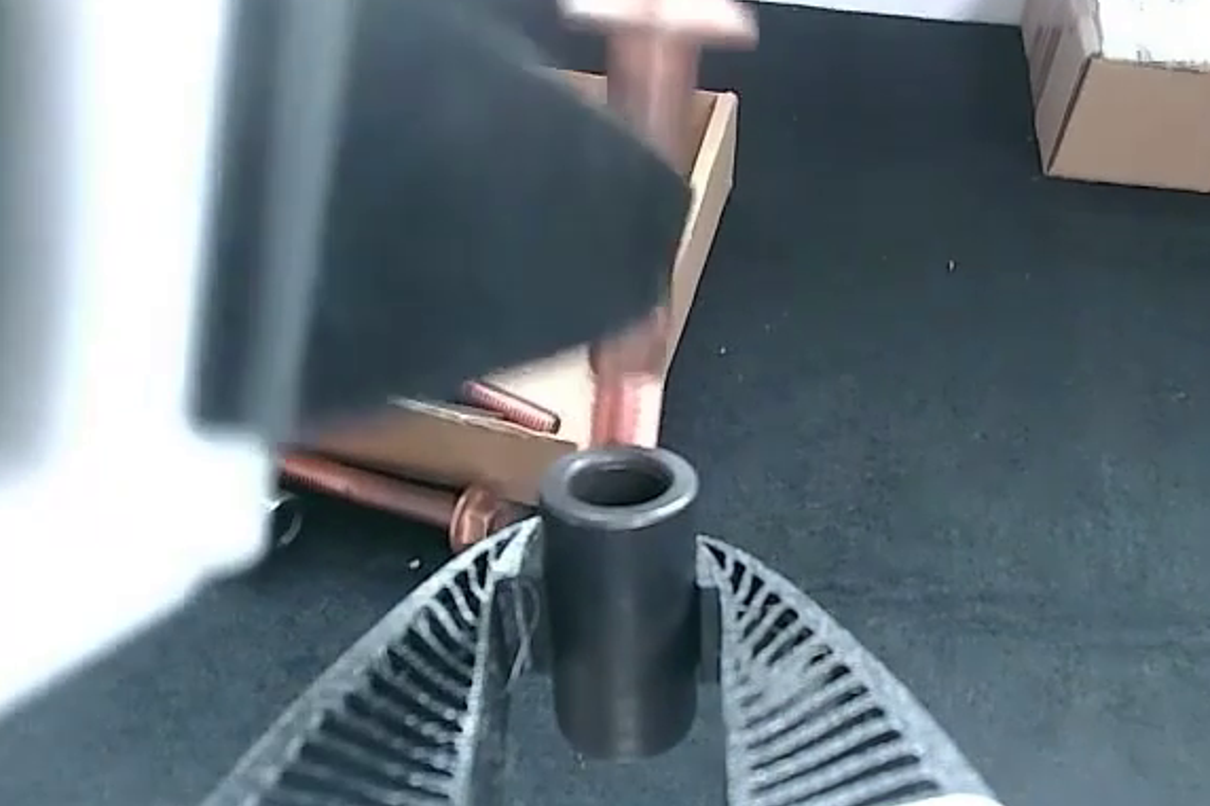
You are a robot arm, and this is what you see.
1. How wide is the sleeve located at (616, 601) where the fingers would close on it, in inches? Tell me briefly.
The sleeve located at (616, 601) has a width of 0.8 in.
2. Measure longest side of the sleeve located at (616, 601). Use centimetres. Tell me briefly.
The object referred to as the sleeve located at (616, 601) is roughly 4.1 cm long.
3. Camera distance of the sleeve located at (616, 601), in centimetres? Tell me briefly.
Relative to the camera, the sleeve located at (616, 601) sits at a depth of 11.5 cm.
